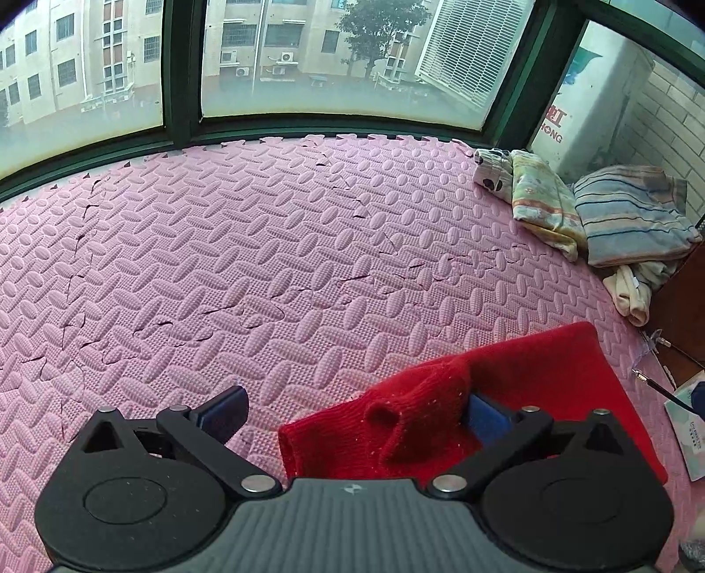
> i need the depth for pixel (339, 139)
43.9 centimetres.
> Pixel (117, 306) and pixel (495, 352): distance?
26.3 centimetres.
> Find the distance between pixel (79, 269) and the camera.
21.8 centimetres.
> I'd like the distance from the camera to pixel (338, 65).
40.3 centimetres.
